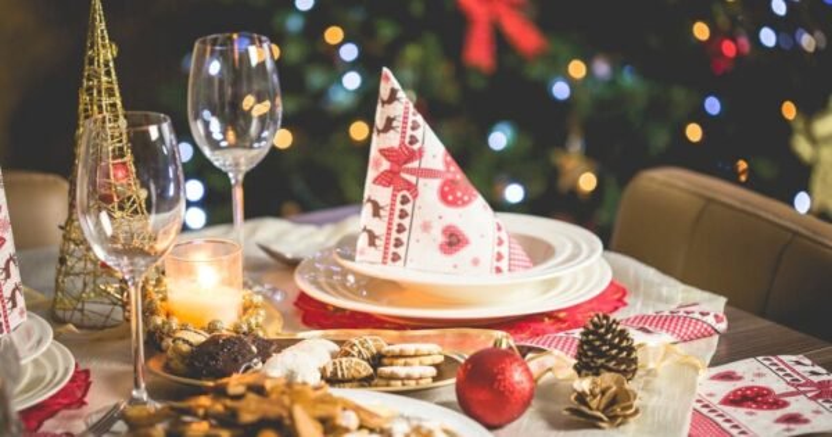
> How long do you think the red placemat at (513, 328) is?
~0.28 metres
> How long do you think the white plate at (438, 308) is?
~0.26 metres
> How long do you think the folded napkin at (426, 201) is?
~0.19 metres
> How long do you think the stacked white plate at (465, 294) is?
~0.27 metres
